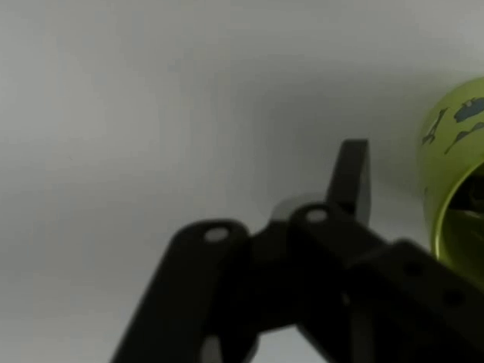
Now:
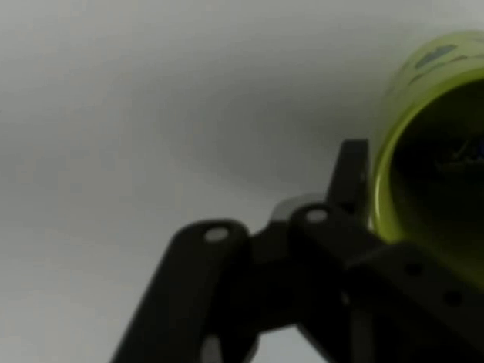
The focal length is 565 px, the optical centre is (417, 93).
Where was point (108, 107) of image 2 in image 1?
[169, 151]
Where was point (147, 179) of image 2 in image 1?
[204, 214]
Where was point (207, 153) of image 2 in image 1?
[259, 189]
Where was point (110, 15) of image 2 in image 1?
[171, 70]
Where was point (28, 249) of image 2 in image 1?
[95, 279]
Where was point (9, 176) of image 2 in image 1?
[78, 215]
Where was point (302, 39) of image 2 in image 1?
[345, 87]
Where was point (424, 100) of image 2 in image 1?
[476, 162]
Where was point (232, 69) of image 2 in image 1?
[282, 115]
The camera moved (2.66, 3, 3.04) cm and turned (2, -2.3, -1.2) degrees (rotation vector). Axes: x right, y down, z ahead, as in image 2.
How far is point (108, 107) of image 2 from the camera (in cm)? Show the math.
Same point in image 1: (169, 151)
Lens distortion: small
With the camera's turn undone = (169, 151) rotated by (-2, 2.3, 1.2) degrees = (193, 165)
Disparity in x = 193 - 108 = 85 px
Pixels from centre = 193 - 417 = -224 px
Depth = (focal length * move right - pixels from centre * move ahead) / disparity = (565 * 2.66 - (-224) * 3.04) / 85 = (1502.9 - (-680.96)) / 85 = 2183.86 / 85 = 25.7 cm
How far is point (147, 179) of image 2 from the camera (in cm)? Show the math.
Same point in image 1: (204, 214)
Lens distortion: small
With the camera's turn undone = (204, 214) rotated by (-2, 2.3, 1.2) degrees = (225, 229)
Disparity in x = 225 - 147 = 78 px
Pixels from centre = 225 - 417 = -192 px
Depth = (focal length * move right - pixels from centre * move ahead) / disparity = (565 * 2.66 - (-192) * 3.04) / 78 = (1502.9 - (-583.68)) / 78 = 2086.58 / 78 = 26.8 cm
